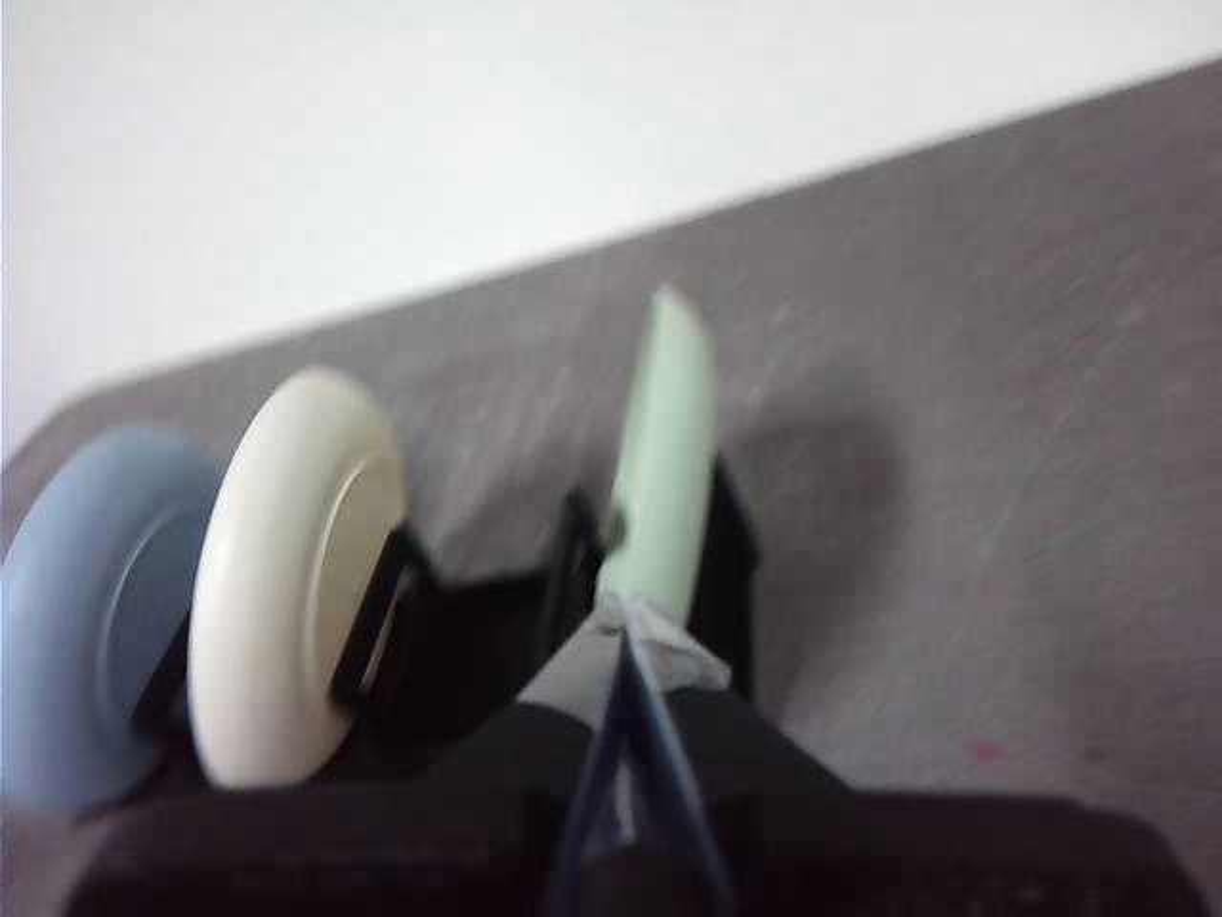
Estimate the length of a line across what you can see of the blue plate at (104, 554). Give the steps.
Real size ≈ 18.7 cm
Edge pixels: (52, 809), (132, 427)
Size in pixels = √((132 − 52)² + (809 − 427)²) = 390 px
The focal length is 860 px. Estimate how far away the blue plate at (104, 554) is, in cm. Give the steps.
Distance = focal length × real size / size in pixels = 860 × 18.7 / 390 = 41.2 cm
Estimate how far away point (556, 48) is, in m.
0.680
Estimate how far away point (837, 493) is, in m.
0.455
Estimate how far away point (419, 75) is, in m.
0.707
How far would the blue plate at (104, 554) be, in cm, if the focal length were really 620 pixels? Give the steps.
Distance = focal length × real size / size in pixels = 620 × 18.7 / 390 = 29.7 cm
